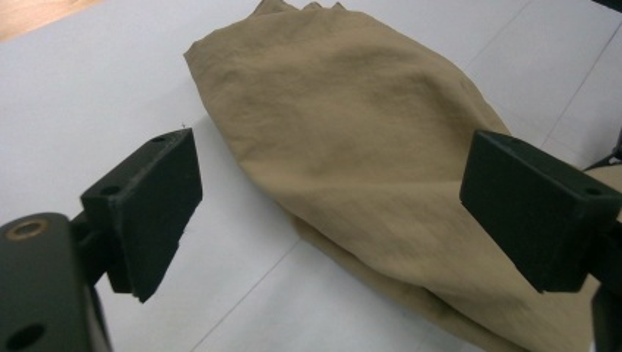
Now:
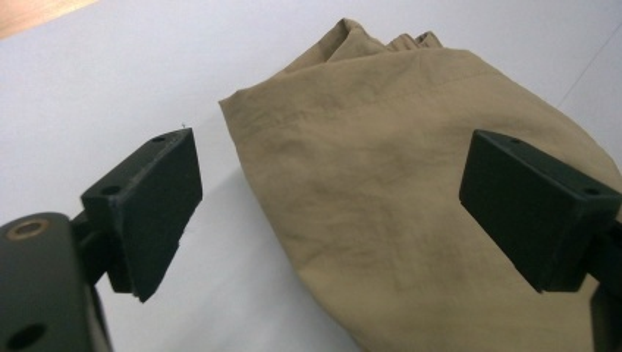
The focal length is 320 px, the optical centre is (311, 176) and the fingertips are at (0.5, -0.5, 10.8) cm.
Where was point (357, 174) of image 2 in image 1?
[277, 90]
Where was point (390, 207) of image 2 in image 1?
[301, 112]
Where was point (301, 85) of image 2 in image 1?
[234, 33]
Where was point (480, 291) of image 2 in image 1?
[375, 174]
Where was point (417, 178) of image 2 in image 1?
[319, 92]
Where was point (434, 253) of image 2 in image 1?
[336, 145]
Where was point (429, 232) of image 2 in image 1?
[330, 130]
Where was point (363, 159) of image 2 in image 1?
[278, 79]
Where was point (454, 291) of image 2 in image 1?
[354, 174]
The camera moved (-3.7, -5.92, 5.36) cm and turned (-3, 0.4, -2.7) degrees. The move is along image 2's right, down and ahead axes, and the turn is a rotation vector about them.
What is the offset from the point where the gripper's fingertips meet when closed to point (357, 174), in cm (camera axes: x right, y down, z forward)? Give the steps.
Match in image 1: (277, 90)
Lens distortion: small
Without the rotation = (277, 90) rotated by (3, -0.4, 2.7) degrees = (279, 70)
Disparity in y = 70 − 174 = -104 px
Pixels from centre = 70 − 176 = -106 px
Depth = (focal length × move down − pixels from centre × move ahead) ÷ disparity = (320 × (-5.92) − (-106) × 5.36) ÷ (-104) = (-1894.4 − (-568.16)) ÷ (-104) = -1326.24 ÷ (-104) = 12.8 cm
Right of the camera = (x − centre x) × depth ÷ focal length = (357 − 311) × 12.8 ÷ 320 = 1.8 cm
Down from the camera = (y − centre y) × depth ÷ focal length = (174 − 176) × 12.8 ÷ 320 = -0.1 cm
From the fingertips = (right, down, depth) − fingertips = (1.8, -0.1, 12.8) − (0.5, -0.5, 10.8) = (1.3, 0.4, 2.0) cm
Between the fingers? no
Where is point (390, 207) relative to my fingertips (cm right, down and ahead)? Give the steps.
Match in image 1: (301, 112)
Lens distortion: small
Without the rotation = (301, 112) rotated by (3, -0.4, 2.7) degrees = (302, 94)
Disparity in y = 94 − 207 = -113 px
Pixels from centre = 94 − 176 = -82 px
Depth = (focal length × move down − pixels from centre × move ahead) ÷ disparity = (320 × (-5.92) − (-82) × 5.36) ÷ (-113) = (-1894.4 − (-439.52)) ÷ (-113) = -1454.88 ÷ (-113) = 12.9 cm
Right of the camera = (x − centre x) × depth ÷ focal length = (390 − 311) × 12.9 ÷ 320 = 3.2 cm
Down from the camera = (y − centre y) × depth ÷ focal length = (207 − 176) × 12.9 ÷ 320 = 1.2 cm
From the fingertips = (right, down, depth) − fingertips = (3.2, 1.2, 12.9) − (0.5, -0.5, 10.8) = (2.7, 1.7, 2.1) cm
Between the fingers? no
